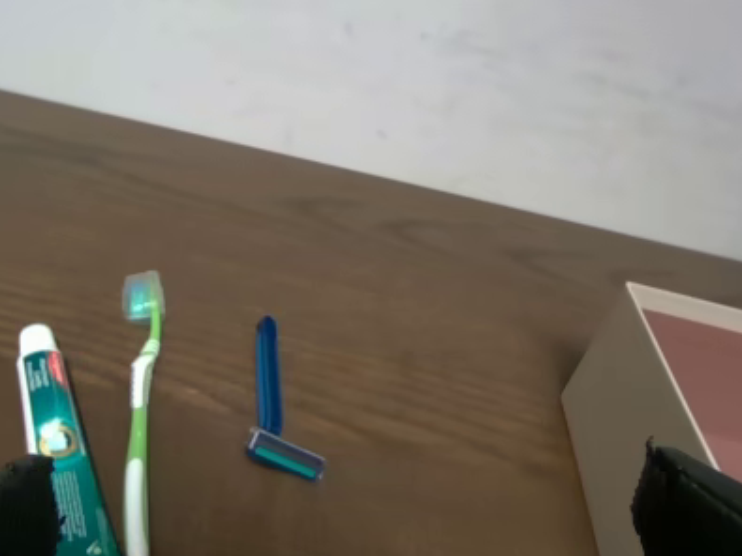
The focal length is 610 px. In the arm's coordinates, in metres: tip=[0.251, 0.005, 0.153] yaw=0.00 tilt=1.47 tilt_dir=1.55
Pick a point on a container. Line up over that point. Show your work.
Container: at (613, 410)
Going straight down, the gripper lands: below the picture
Gap right in the picture ≈ 0.167 m
Gap up in the picture ≈ 0.157 m
Picture right, in the arm's axes = (cos(yaw), sin(yaw)) = (cos(0.00), sin(0.00)) = (1.000, 0.000)
Picture up, in the arm's axes = (-sin(yaw), cos(yaw)) = (0.000, 1.000)
Move = gap right × picture right + gap up × picture up = 0.167 × (1.000, 0.000) + 0.157 × (0.000, 1.000) = (0.167, 0.157) m
New position = tip + move = (0.251, 0.005) + (0.167, 0.157) = (0.418, 0.162) m
Distance to move = √(0.167² + 0.157²) = 0.229 m
Lined up before the move (within 0.02 m)? 0.229 ≥ 0.02, so no
